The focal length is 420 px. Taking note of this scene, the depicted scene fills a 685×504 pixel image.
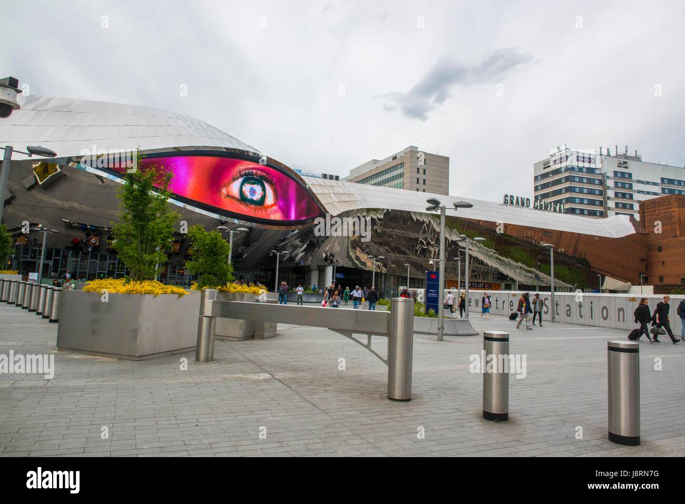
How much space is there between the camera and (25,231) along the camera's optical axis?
119 feet

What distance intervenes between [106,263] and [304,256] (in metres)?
21.8

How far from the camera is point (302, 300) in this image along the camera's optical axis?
118ft

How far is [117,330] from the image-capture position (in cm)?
778

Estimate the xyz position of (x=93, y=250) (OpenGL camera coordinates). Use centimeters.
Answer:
(-2426, 15, -4116)

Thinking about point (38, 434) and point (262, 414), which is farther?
point (262, 414)

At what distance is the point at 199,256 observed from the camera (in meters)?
12.0

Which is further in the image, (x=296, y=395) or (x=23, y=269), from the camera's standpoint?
(x=23, y=269)

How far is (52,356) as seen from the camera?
7.77 m

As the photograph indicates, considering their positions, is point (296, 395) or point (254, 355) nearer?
point (296, 395)

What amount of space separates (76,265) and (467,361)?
4434 centimetres

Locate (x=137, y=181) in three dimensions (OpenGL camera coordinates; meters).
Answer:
(-4.23, 1.45, -8.73)

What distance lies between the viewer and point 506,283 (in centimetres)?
7088

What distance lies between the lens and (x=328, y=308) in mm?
6125

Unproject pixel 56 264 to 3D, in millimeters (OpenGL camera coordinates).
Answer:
(-28168, -1194, -41625)

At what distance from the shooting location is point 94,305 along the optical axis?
791 cm

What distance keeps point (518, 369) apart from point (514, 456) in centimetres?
524

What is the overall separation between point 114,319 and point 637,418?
8021 mm

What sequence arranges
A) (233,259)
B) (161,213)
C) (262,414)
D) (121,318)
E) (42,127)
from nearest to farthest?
(262,414) < (121,318) < (161,213) < (42,127) < (233,259)

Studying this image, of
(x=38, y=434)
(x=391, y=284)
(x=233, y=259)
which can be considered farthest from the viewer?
(x=391, y=284)

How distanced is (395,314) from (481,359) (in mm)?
5239

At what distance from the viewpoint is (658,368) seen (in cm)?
906

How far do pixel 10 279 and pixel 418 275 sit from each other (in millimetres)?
48763
